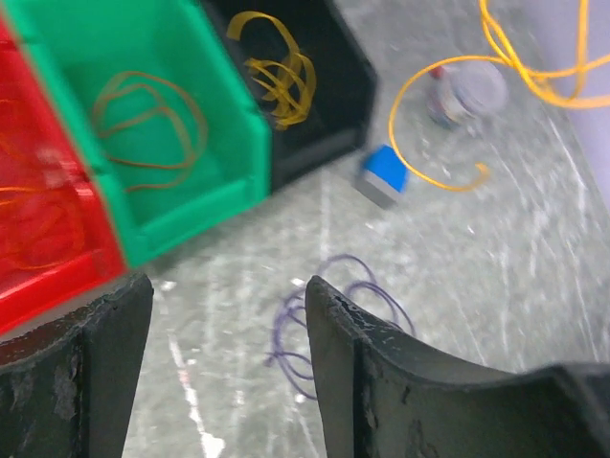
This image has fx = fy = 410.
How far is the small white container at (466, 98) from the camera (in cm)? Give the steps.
Physical size ≈ 5.9 cm
Edge pixels: (455, 64), (474, 118)
Apparent size = √((474 - 455)² + (118 - 64)²) = 57 px
Distance from the camera = focal length × physical size / apparent size = 410 × 5.9 / 57 = 42.4 cm
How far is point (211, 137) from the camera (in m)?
0.34
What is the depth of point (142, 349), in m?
0.14
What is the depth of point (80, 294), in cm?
29.3
